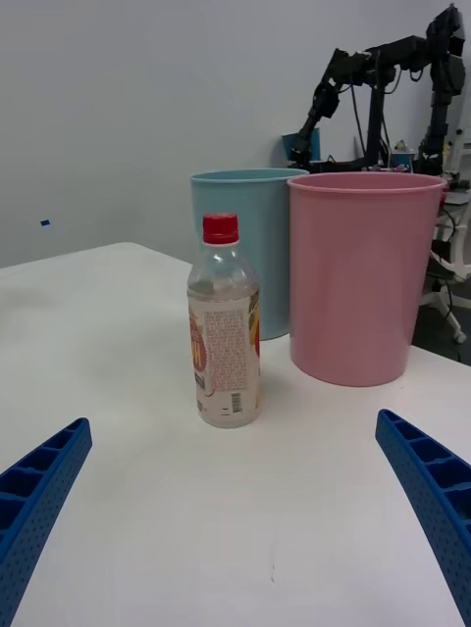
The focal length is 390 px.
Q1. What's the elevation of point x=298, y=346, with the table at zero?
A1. ~2.9 centimetres

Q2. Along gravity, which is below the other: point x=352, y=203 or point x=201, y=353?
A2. point x=201, y=353

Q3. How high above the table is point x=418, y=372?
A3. ~0.0 centimetres

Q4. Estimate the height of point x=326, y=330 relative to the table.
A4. ~6.8 centimetres

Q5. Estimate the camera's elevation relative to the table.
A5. ~27.3 centimetres

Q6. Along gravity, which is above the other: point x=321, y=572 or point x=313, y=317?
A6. point x=313, y=317

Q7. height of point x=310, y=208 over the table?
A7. ~20.0 centimetres

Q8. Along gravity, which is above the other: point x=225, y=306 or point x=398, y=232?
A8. point x=398, y=232

